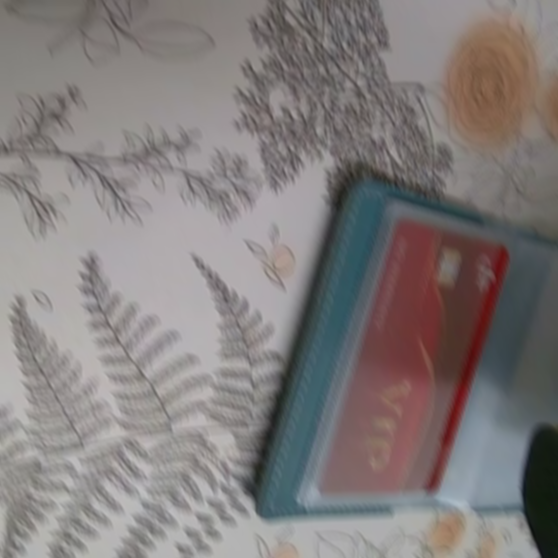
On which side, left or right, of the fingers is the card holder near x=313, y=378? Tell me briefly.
It's right for the card holder near x=313, y=378.
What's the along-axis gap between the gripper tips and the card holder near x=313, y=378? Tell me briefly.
Something like 3.3 inches.
